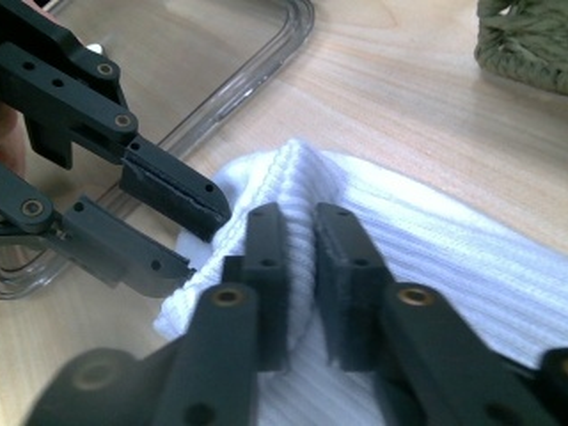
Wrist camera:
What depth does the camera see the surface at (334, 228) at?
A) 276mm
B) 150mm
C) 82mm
C)
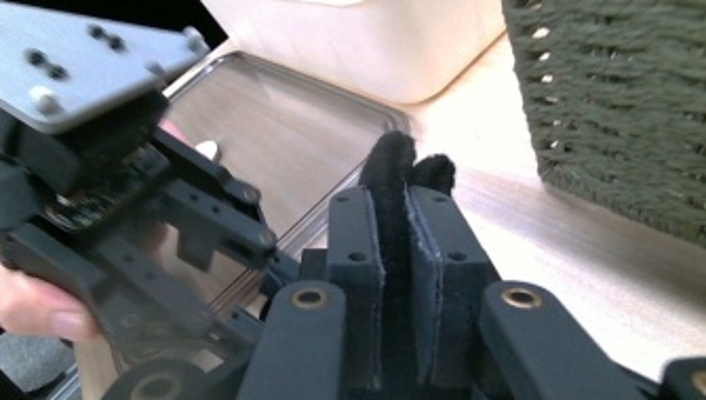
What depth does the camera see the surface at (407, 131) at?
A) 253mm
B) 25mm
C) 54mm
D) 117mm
A)
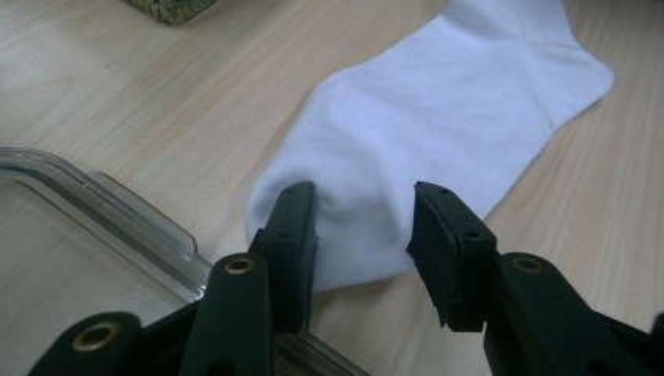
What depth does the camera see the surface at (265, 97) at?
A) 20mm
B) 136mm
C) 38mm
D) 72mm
B)
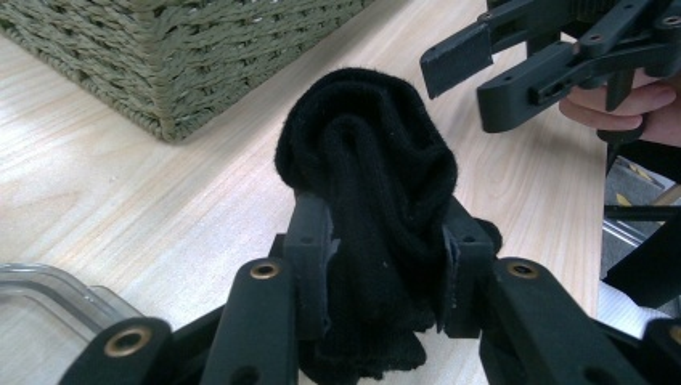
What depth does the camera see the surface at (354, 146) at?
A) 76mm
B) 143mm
A)
